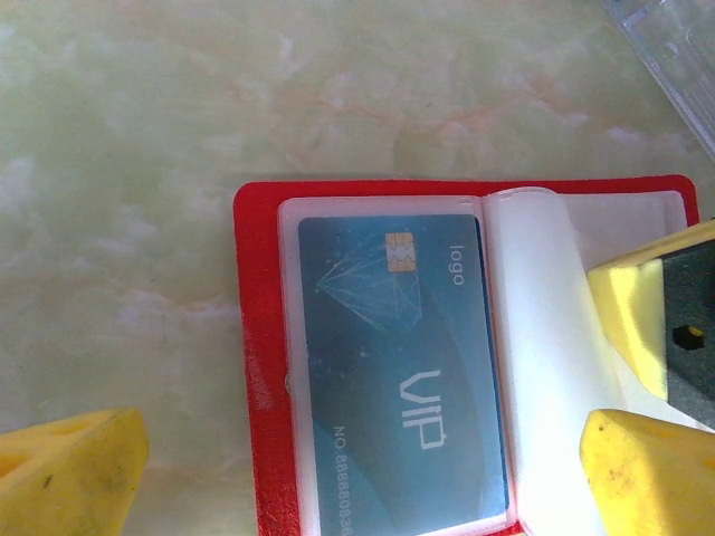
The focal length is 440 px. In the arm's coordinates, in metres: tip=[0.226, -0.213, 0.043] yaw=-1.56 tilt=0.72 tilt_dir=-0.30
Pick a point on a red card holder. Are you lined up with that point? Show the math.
Red card holder: at (259, 369)
Spot straight below the gripper: (343, 394)
Gap right in the picture ≈ -0.021 m
Gap up in the picture ≈ 0.006 m
Picture right, in the arm's axes = (cos(yaw), sin(yaw)) = (cos(-1.56), sin(-1.56)) = (0.011, -1.000)
Picture up, in the arm's axes = (-sin(yaw), cos(yaw)) = (1.000, 0.011)
Move = gap right · picture right + gap up · picture up = -0.021 · (0.011, -1.000) + 0.006 · (1.000, 0.011) = (0.006, 0.021) m
New position = tip + move = (0.226, -0.213) + (0.006, 0.021) = (0.232, -0.192) m
Distance to move = √(0.006² + 0.021²) = 0.022 m
Lined up (within 0.02 m)? 0.022 ≥ 0.02, so no
